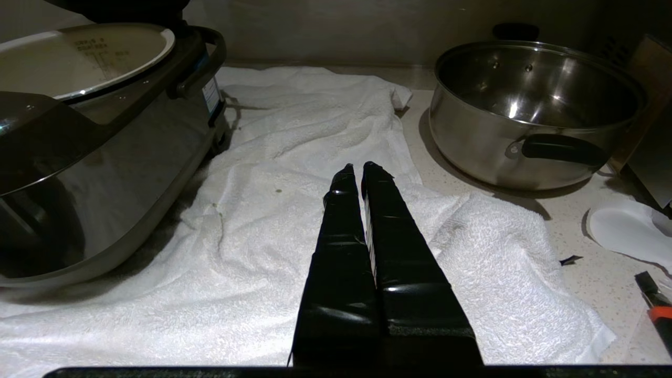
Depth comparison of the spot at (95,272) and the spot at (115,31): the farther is the spot at (115,31).
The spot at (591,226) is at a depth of 40.5 cm.
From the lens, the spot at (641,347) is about 30.3 cm away.
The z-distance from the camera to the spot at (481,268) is 28.1 cm.
